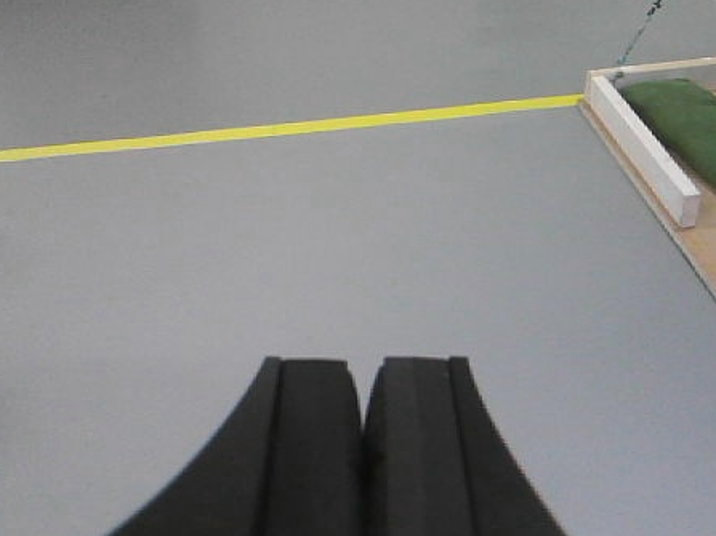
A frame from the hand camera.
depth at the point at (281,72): 2.20 m
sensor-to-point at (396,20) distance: 2.42 m
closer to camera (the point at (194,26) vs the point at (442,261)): the point at (442,261)
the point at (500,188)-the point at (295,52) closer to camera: the point at (500,188)
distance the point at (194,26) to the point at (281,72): 0.48 m
